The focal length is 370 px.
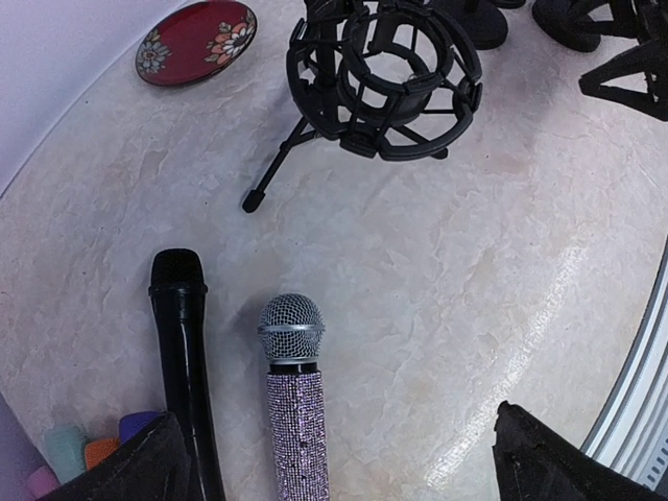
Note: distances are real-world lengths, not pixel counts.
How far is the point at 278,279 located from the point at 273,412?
0.113m

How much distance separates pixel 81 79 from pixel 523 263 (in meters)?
0.592

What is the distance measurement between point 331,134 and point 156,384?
0.265 m

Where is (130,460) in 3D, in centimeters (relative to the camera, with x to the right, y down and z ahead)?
(-4.6, 4.8, 6.5)

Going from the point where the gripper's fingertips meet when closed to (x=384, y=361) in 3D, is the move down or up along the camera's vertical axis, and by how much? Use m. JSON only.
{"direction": "down", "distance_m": 0.038}

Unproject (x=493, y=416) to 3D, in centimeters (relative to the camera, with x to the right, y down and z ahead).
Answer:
(13.3, 13.9, 26.9)

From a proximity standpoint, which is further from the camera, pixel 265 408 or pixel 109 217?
pixel 109 217

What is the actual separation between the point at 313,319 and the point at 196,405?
0.376ft

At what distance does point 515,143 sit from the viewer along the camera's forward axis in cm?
33.9

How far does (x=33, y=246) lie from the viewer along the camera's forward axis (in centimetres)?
32.9

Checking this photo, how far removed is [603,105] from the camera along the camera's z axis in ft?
1.157

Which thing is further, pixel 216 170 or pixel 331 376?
pixel 216 170

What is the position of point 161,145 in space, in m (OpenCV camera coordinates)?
(-0.186, -0.113, 0.354)

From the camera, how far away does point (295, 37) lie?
0.158 metres

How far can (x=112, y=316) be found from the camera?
30.5cm

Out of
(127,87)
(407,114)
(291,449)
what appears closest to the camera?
(407,114)

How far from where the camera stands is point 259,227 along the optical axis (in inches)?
12.72

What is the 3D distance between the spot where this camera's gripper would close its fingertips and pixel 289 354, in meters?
0.160

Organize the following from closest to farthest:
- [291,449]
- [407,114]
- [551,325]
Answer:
[407,114] → [291,449] → [551,325]

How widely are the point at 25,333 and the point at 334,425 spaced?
0.348 metres

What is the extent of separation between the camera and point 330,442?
0.270m

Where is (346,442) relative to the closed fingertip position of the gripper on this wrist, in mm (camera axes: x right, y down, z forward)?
(7, 103, 176)

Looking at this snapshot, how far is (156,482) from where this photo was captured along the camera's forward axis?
0.076 metres

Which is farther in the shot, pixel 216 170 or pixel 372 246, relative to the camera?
pixel 216 170

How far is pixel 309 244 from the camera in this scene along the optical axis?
0.317 meters

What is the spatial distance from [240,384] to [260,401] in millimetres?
22

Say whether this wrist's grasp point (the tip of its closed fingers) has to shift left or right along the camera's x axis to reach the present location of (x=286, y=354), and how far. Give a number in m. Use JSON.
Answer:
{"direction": "left", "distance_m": 0.035}
